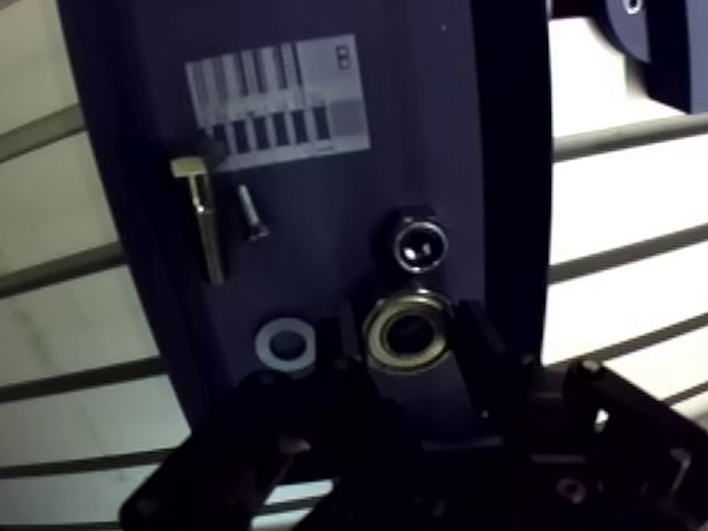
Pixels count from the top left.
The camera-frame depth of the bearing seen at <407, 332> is 18.5 cm.
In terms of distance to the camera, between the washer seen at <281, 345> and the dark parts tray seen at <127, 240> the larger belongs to the washer.
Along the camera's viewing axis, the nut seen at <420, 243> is 17.2 cm out.
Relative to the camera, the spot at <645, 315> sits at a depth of 21.9 cm.
